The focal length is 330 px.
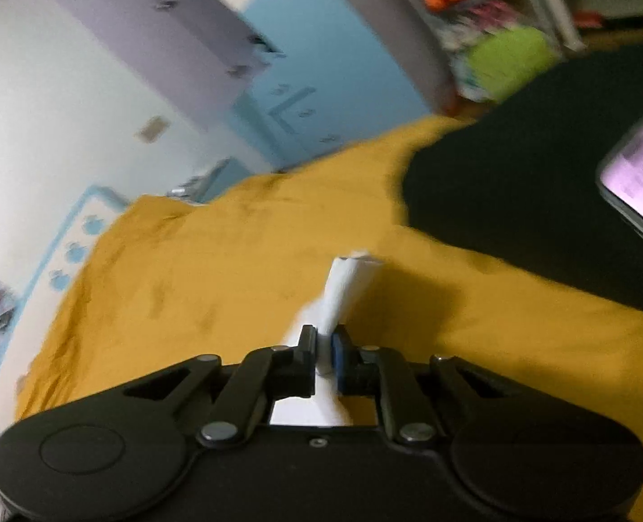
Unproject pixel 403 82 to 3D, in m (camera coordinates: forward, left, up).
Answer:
(1.205, -0.340, 0.736)

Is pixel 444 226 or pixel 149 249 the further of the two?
pixel 149 249

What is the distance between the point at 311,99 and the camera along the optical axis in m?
1.475

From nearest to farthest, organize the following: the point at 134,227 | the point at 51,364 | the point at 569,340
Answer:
the point at 569,340
the point at 51,364
the point at 134,227

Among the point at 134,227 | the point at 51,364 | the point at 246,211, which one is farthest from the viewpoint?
the point at 134,227

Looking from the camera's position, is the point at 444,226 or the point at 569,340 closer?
the point at 569,340

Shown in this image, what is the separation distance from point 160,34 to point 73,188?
904 millimetres

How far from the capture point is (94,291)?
1.142 meters

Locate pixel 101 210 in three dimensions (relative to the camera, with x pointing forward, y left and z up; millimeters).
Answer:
(1433, 1132, 258)

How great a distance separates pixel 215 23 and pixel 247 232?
5.280ft

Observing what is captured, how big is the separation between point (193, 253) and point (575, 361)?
68.8 cm

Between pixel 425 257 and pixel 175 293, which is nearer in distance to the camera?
pixel 425 257

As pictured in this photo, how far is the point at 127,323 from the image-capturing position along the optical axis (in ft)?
2.572

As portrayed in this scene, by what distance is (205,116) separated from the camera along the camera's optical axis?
144.9 cm

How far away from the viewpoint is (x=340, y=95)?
1392 millimetres

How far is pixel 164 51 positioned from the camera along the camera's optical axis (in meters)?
1.274

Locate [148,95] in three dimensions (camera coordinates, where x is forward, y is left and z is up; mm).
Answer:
(1574, 1003, 959)

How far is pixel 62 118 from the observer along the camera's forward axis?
125.5 cm

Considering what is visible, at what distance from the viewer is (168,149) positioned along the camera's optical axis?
168.3 cm

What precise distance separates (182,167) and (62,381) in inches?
51.04

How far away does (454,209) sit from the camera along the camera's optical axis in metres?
0.176

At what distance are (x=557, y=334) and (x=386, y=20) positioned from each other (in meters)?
1.430

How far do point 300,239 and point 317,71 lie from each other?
4.057 feet
